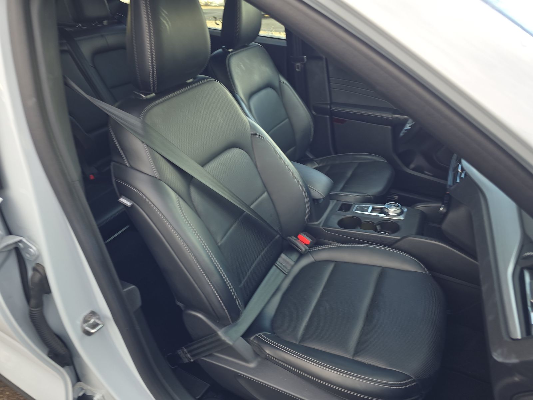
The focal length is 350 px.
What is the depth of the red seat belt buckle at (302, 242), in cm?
114.7
